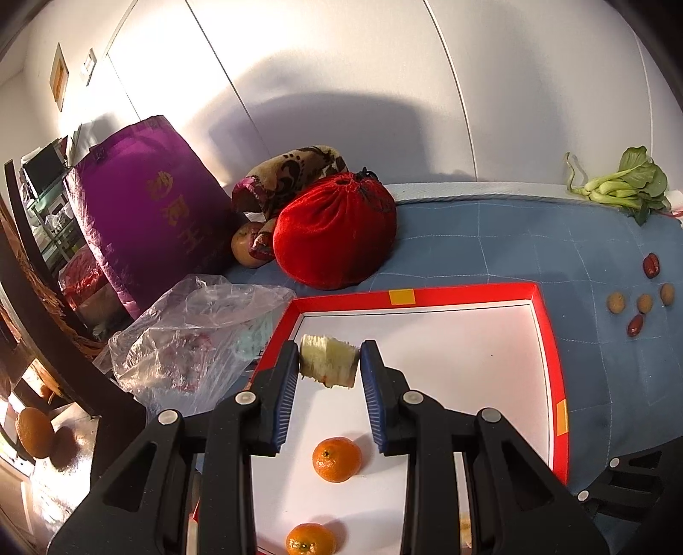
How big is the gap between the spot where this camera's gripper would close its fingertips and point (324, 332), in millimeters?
144

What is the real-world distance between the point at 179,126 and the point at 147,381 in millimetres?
596

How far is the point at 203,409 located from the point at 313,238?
0.226 meters

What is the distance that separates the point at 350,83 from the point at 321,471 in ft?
1.570

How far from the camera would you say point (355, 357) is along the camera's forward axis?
11.0 cm

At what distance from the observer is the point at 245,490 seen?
0.043 metres

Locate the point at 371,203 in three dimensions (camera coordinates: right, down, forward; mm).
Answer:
(49, -88, 294)

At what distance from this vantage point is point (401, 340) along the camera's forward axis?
231 millimetres

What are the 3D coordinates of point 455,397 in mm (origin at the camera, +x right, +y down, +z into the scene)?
(97, 91, 171)

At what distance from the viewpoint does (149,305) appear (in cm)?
35.6

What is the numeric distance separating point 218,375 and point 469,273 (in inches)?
11.51

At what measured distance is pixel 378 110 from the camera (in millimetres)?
352

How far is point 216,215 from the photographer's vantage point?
0.410m

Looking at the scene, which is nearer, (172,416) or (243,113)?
(172,416)

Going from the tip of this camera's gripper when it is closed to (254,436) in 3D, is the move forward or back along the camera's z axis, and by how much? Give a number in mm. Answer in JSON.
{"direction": "back", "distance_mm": 66}

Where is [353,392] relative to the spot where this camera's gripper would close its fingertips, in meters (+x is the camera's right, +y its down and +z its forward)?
(0.021, 0.061, 0.079)

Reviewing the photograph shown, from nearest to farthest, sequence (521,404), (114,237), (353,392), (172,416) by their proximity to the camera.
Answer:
1. (172,416)
2. (521,404)
3. (353,392)
4. (114,237)

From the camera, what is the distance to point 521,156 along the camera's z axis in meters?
0.296

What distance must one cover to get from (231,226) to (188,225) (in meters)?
0.092

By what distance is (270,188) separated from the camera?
342mm

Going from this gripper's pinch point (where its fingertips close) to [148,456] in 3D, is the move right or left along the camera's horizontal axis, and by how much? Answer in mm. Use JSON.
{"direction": "left", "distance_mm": 50}

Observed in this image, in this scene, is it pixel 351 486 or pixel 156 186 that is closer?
pixel 351 486

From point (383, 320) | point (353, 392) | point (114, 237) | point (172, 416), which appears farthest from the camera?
point (114, 237)

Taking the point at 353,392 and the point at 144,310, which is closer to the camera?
the point at 353,392

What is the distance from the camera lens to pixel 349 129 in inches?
15.63

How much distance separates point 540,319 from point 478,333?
60 mm

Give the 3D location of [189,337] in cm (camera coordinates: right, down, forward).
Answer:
(-17.0, 7.0, 28.3)
